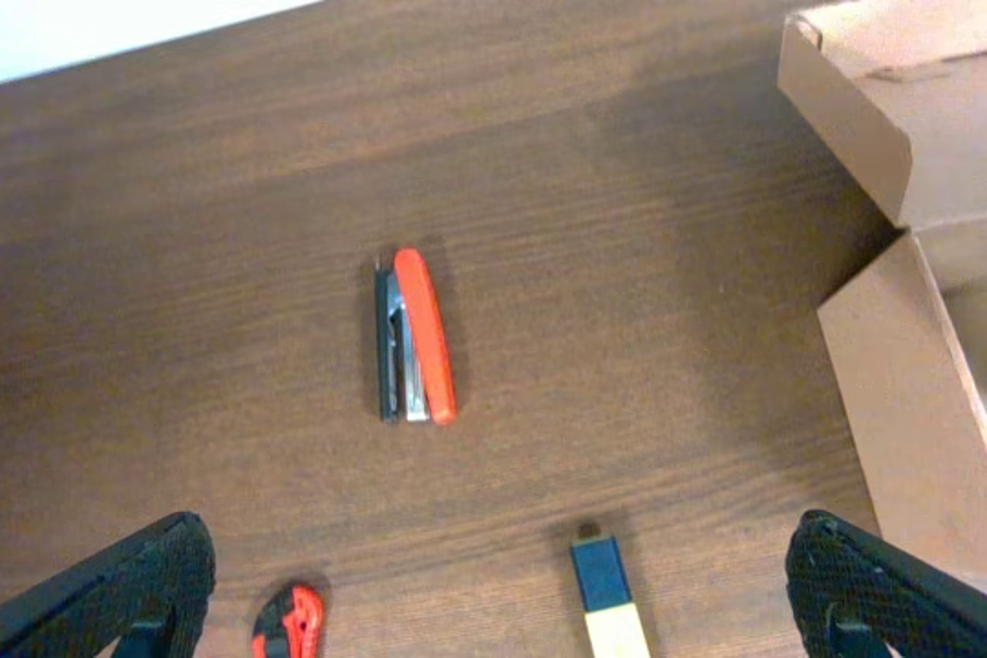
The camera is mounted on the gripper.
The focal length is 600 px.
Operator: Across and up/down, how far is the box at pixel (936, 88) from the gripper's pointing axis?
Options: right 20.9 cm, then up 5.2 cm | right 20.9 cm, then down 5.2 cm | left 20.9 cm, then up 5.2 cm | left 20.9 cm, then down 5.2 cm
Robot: right 20.9 cm, then up 5.2 cm
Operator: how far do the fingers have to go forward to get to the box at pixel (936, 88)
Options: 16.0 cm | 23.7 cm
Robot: 23.7 cm
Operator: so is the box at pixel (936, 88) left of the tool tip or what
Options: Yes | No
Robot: No
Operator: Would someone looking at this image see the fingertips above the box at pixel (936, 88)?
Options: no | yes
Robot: no
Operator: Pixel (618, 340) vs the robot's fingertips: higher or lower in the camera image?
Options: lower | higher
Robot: higher
